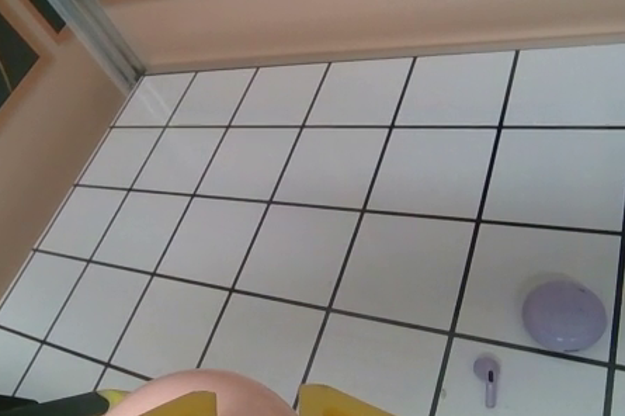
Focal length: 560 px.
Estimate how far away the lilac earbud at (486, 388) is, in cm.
38.1
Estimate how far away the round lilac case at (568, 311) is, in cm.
36.6
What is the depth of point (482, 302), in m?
0.410
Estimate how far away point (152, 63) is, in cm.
84.4
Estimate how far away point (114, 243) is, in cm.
62.8
